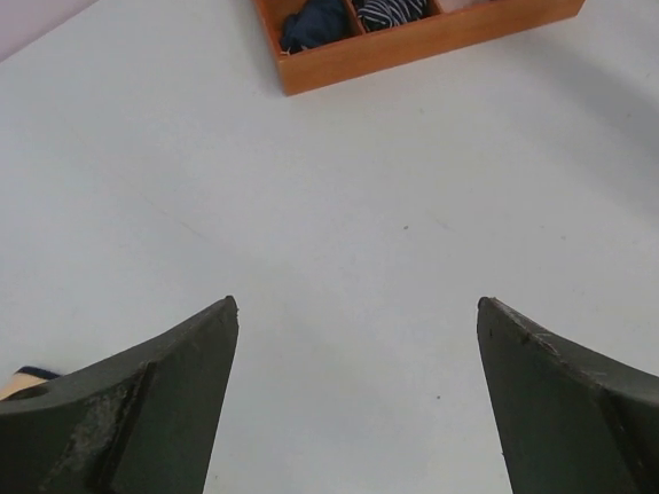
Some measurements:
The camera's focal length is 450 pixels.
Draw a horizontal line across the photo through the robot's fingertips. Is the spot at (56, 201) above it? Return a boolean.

True

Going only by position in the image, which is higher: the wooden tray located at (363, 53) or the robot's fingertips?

The wooden tray located at (363, 53)

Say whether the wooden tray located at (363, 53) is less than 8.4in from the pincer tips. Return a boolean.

False

